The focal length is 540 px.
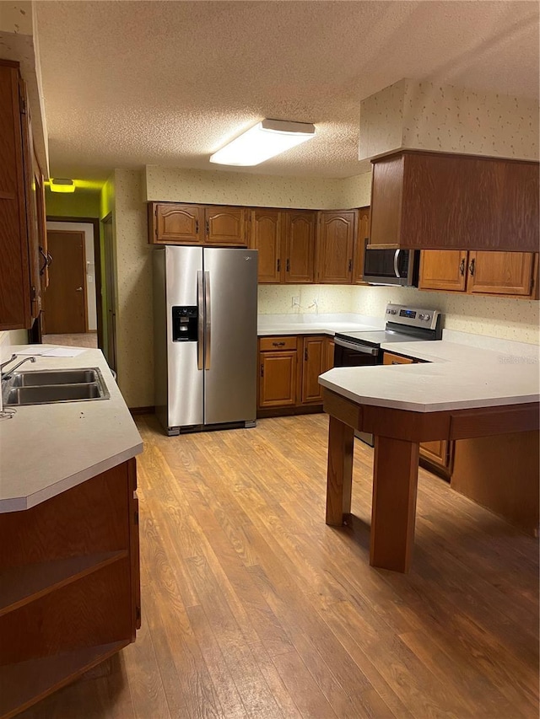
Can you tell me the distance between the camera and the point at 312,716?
6.03 ft

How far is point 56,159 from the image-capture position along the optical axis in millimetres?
4648

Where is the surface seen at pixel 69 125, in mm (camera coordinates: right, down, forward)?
(-1292, -1512, 3453)

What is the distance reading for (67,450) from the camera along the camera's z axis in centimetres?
187

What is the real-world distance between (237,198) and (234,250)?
0.77 m

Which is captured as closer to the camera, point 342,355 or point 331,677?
point 331,677

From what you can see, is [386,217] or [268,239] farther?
[268,239]

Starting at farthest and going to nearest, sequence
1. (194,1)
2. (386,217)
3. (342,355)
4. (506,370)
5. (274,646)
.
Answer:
(342,355) → (506,370) → (386,217) → (274,646) → (194,1)

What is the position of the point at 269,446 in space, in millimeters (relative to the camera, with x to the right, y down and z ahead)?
(-4, 755, 4652)

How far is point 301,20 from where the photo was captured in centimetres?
190

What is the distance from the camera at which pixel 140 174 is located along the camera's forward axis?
517 cm

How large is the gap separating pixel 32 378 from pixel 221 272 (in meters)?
2.08

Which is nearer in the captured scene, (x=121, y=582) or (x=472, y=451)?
(x=121, y=582)

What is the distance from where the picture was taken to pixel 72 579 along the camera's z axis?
5.88 feet

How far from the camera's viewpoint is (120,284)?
5.23 meters

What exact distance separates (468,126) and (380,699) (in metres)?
2.57

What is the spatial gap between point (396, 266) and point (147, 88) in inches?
97.8

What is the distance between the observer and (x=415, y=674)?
2.04 metres

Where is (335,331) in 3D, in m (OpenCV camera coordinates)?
(0.64, -0.27, 5.25)

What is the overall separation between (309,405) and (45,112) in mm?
3593

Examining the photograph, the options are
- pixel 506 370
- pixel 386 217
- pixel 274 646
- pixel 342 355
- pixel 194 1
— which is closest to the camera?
pixel 194 1

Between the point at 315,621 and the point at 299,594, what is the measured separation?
0.21 meters

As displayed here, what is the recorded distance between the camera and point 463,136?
105 inches
